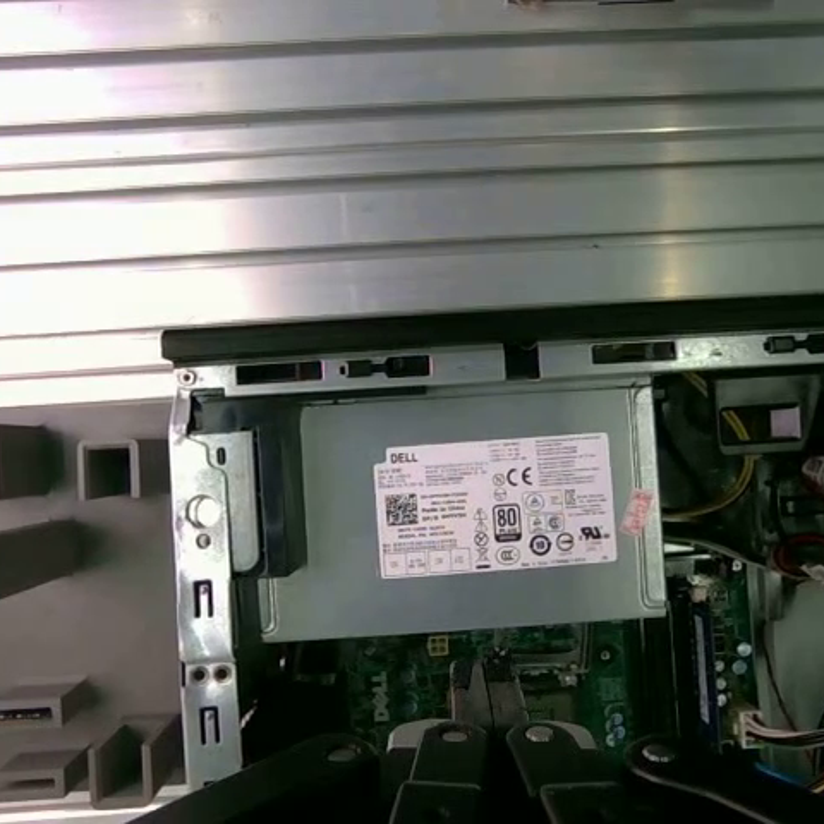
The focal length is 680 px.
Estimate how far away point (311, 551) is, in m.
0.220
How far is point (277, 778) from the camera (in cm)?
9.4
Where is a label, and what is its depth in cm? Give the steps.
Pixel: (469, 507)
Opposite edges: (378, 513), (613, 498)
Span in pixels = √((613 − 378)² + (513 − 498)²) = 235 px
Real span ≈ 7.7 cm
Distance = focal length × real span / span in pixels = 680 × 7.7 / 235 = 22.3 cm
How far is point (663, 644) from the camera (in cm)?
35.7
